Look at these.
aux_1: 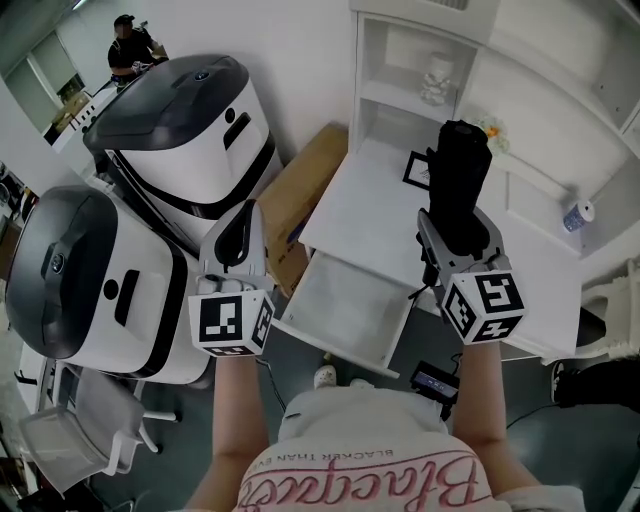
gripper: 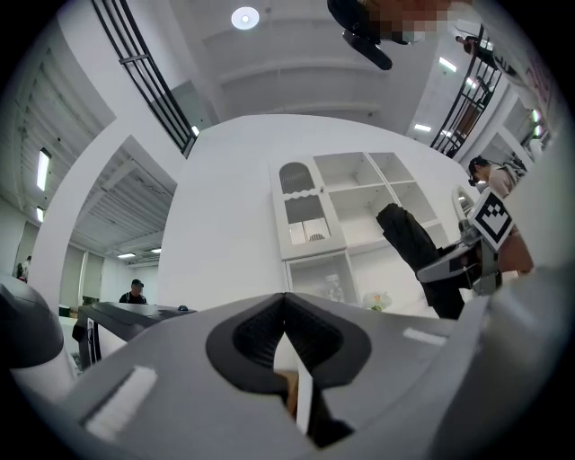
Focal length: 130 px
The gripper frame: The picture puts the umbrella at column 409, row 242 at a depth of 0.18m.
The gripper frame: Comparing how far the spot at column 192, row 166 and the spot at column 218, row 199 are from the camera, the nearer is the spot at column 218, row 199.
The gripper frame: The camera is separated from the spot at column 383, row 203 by 0.76m.
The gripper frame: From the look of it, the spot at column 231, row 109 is 3.16m from the camera.
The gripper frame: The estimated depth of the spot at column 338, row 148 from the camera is 1.19m.
